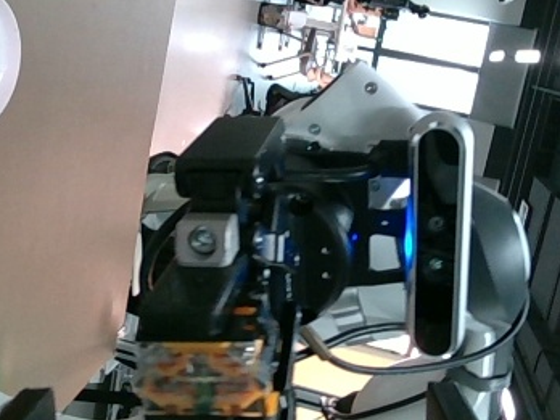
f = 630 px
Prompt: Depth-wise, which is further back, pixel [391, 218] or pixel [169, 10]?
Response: pixel [169, 10]

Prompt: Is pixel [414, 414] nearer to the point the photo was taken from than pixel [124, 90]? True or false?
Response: True

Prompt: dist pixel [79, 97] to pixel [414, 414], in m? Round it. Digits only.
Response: 0.81

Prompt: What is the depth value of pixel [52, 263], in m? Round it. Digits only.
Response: 1.16

